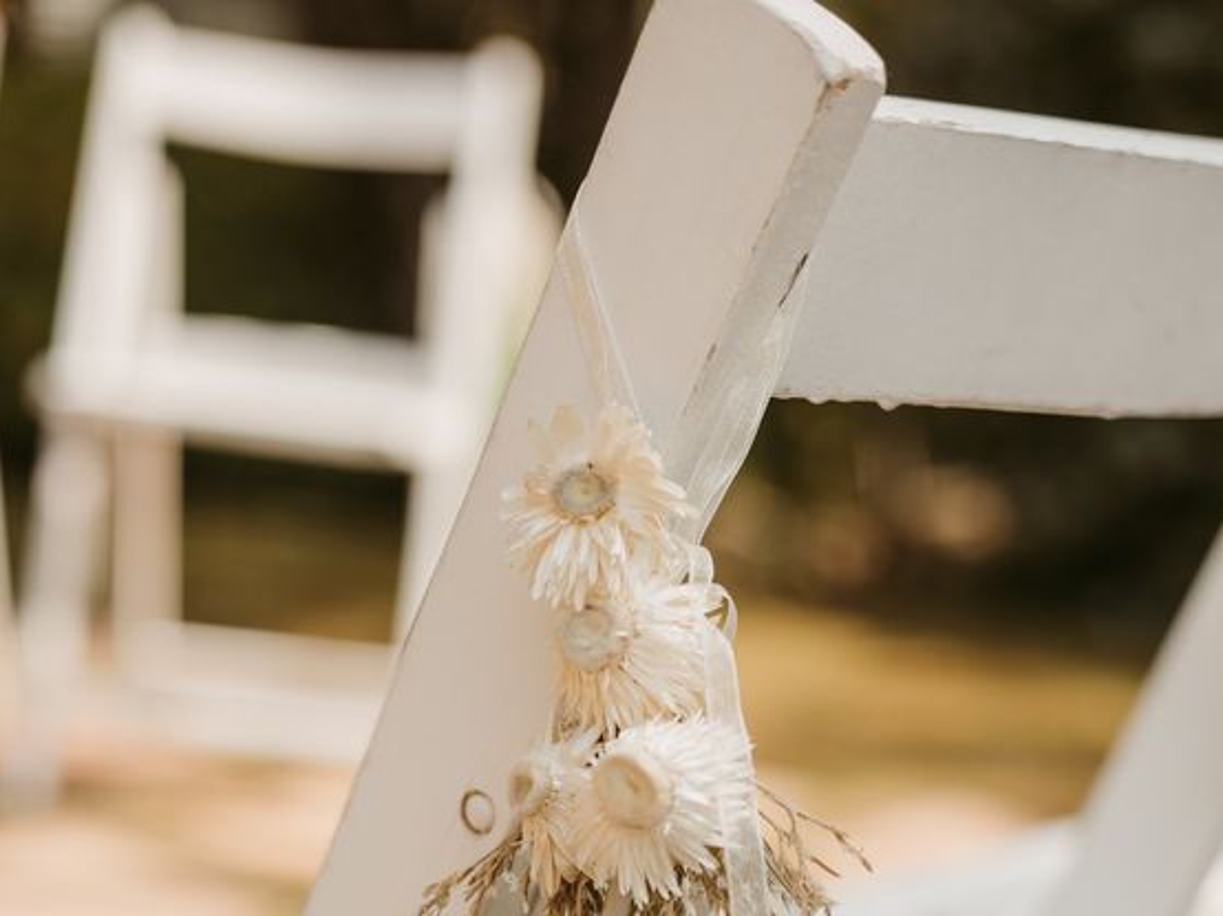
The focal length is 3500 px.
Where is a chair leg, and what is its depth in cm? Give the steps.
Position in the image: (54, 612)
Edge pixels: (27, 806), (76, 435)
Span in pixels = sqrt((76 - 27)**2 + (806 - 435)**2) = 374 px
Actual span ~ 38.4 cm
Depth = focal length * actual span / span in pixels = 3500 * 38.4 / 374 = 359.4 cm
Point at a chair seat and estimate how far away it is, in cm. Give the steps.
Position in the image: (272, 391)
Edge pixels: (47, 374), (471, 413)
Span in pixels = sqrt((471 - 47)**2 + (413 - 374)**2) = 426 px
Actual span ~ 41.8 cm
Depth = focal length * actual span / span in pixels = 3500 * 41.8 / 426 = 343.4 cm
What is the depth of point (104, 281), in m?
3.585
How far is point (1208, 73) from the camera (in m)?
4.727
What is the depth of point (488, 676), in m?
0.945
